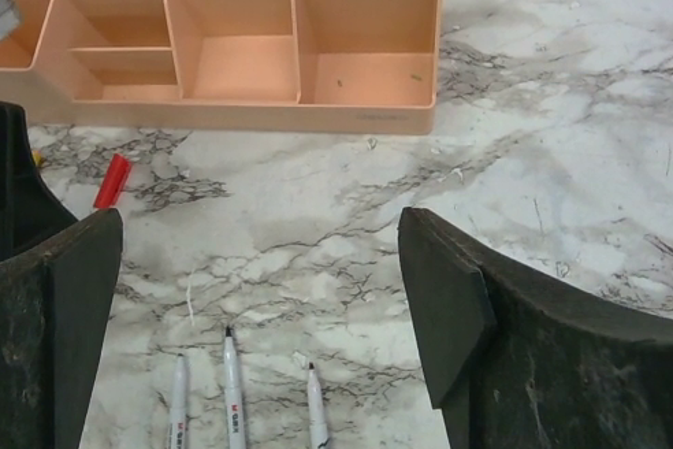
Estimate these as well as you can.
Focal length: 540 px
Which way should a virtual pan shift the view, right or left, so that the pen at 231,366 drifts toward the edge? right
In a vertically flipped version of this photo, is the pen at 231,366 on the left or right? left
